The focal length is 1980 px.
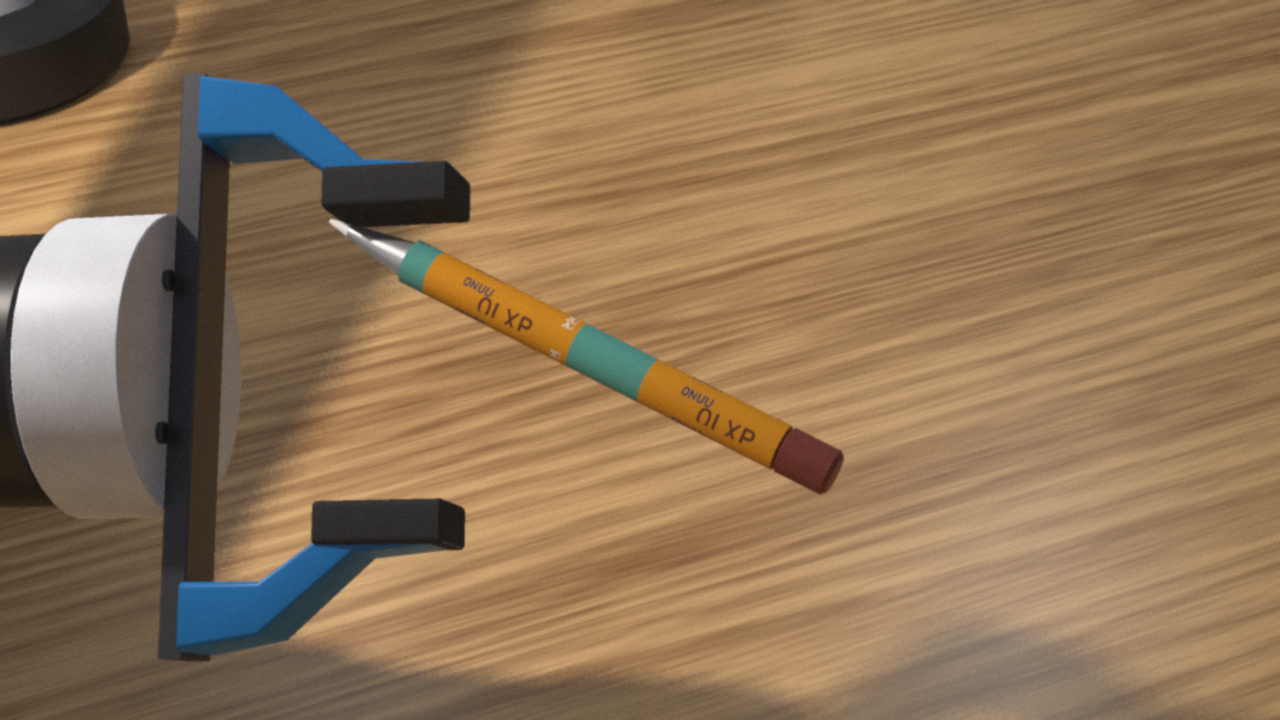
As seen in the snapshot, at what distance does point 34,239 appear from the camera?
0.44 metres

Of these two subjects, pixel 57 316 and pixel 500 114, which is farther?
pixel 500 114

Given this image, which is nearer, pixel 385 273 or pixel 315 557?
pixel 315 557

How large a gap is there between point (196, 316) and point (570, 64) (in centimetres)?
39.7

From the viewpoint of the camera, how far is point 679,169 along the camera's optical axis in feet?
2.45

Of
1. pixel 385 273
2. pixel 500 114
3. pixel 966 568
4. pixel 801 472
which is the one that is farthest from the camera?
pixel 500 114

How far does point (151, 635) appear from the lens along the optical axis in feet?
1.81

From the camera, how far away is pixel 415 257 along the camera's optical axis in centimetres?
43.5

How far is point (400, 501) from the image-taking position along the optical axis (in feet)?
1.38

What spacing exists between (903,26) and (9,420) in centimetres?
50.6

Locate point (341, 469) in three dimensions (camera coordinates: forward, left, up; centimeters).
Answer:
(60.9, 9.2, -3.4)

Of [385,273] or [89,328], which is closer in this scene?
[89,328]

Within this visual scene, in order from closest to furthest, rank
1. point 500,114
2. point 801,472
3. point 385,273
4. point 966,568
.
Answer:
point 801,472 < point 966,568 < point 385,273 < point 500,114

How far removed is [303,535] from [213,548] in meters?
0.14

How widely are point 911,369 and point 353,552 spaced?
0.891ft

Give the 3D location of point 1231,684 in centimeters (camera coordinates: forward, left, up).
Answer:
(53.3, -15.9, -8.7)

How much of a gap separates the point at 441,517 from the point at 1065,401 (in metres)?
0.28

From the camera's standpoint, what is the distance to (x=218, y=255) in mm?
453

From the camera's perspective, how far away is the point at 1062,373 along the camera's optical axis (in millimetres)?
644

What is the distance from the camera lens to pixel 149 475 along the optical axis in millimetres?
427

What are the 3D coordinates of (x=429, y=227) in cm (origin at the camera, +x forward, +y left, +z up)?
(71.7, 7.6, 4.8)

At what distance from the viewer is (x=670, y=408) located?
16.53 inches
